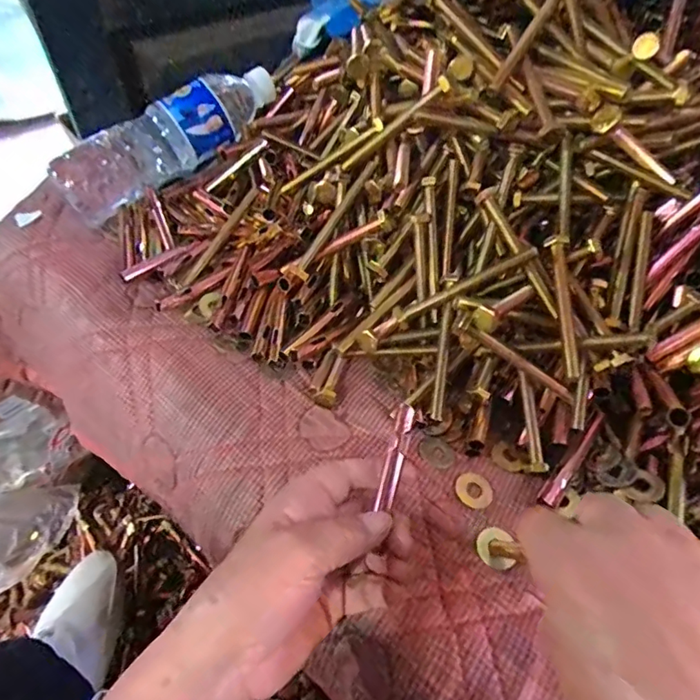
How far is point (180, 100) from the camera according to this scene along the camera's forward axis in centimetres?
44.8

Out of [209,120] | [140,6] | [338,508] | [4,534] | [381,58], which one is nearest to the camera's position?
[338,508]

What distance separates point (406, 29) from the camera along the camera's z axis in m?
0.42

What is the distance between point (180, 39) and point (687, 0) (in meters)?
0.56

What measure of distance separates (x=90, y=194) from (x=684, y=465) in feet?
1.71

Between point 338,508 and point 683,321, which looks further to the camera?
point 683,321

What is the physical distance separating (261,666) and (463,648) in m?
0.11

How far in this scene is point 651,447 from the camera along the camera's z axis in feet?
1.11

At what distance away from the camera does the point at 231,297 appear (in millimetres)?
400

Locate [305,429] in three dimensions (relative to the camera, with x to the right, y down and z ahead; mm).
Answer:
(-31, 55, 342)

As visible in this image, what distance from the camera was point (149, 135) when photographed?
45.6 cm

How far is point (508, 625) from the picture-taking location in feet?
0.89

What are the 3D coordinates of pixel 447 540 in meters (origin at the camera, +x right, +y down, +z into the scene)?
(0.059, 0.116, 0.303)

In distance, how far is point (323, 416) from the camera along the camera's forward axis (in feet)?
1.15

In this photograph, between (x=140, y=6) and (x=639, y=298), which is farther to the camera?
(x=140, y=6)

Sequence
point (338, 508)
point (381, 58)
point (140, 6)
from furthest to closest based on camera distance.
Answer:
point (140, 6) > point (381, 58) > point (338, 508)

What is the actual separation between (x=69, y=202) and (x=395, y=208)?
0.30m

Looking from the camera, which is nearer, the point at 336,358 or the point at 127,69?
the point at 336,358

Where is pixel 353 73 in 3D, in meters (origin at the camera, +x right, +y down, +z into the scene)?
(0.003, -0.213, 0.383)

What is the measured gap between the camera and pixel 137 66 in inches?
25.80

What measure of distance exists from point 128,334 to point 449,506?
26.8 centimetres

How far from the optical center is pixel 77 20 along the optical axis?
0.49 m

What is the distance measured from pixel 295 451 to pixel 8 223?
0.37 meters
